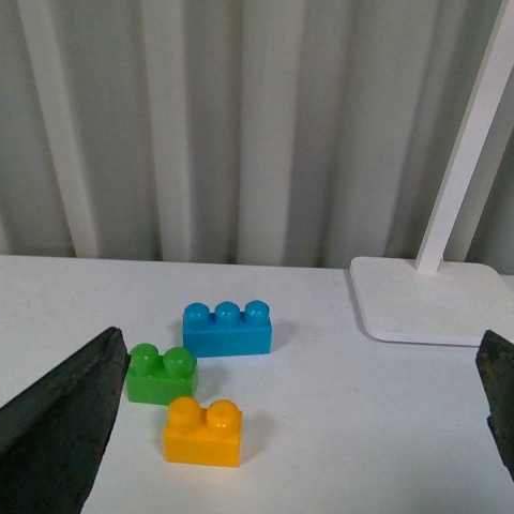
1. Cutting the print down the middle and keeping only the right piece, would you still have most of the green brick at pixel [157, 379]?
no
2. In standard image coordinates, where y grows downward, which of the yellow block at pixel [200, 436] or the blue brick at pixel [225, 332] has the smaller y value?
the blue brick
